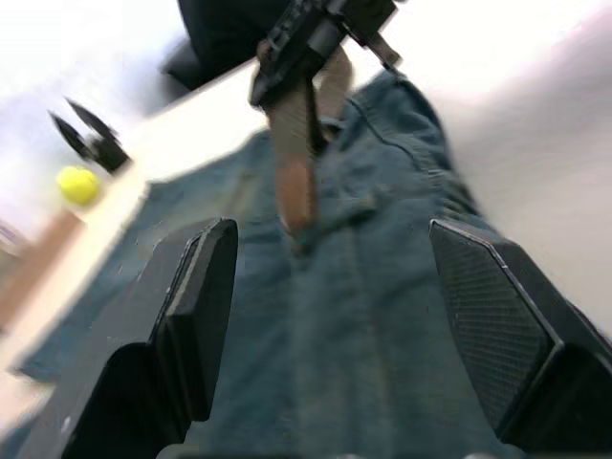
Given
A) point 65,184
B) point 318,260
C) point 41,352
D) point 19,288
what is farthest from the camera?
point 65,184

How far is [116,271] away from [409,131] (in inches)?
12.90

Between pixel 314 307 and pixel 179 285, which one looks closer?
pixel 179 285

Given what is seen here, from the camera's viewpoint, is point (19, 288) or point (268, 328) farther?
point (19, 288)

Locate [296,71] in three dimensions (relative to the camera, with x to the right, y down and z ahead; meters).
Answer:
(-0.005, -0.099, 0.234)

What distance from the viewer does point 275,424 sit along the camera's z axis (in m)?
0.184

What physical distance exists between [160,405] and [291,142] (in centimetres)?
20.6

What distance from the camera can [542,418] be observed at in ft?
0.200

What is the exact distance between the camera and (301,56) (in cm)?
22.7

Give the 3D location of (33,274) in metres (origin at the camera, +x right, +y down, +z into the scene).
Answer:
(-0.368, 0.063, 0.504)

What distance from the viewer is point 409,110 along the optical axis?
11.61 inches

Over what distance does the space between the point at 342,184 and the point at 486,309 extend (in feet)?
0.694

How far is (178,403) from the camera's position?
0.062 metres

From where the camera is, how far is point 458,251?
8.4 cm

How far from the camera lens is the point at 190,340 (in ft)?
0.193

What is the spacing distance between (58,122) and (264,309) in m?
0.624

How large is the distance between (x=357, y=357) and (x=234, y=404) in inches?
2.94

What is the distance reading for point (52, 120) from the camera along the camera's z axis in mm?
706

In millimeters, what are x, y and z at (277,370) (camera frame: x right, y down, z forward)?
(-15, 78, 206)

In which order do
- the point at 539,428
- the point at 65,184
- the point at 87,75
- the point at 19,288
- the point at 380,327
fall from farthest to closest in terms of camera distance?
the point at 87,75 → the point at 65,184 → the point at 19,288 → the point at 380,327 → the point at 539,428

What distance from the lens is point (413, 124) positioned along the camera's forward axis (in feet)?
0.930

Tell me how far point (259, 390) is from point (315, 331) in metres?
0.044

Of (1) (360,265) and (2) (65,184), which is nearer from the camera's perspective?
(1) (360,265)
